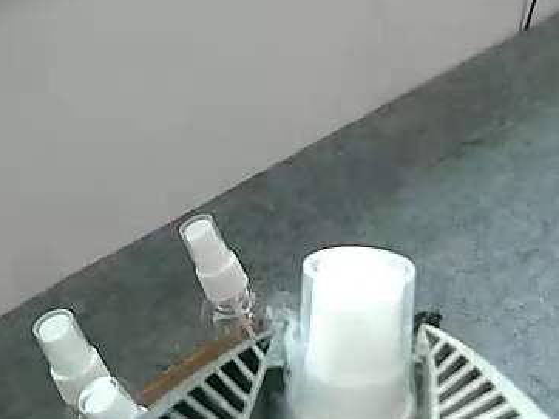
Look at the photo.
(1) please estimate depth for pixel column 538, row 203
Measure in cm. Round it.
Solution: around 52 cm
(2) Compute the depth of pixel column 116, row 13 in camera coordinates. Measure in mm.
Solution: around 458 mm
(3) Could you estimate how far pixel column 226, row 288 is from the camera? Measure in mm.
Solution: around 350 mm
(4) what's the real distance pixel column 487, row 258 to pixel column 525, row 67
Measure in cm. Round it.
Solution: around 26 cm
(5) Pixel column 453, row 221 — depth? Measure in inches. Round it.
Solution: around 21 in
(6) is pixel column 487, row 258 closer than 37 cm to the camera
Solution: no
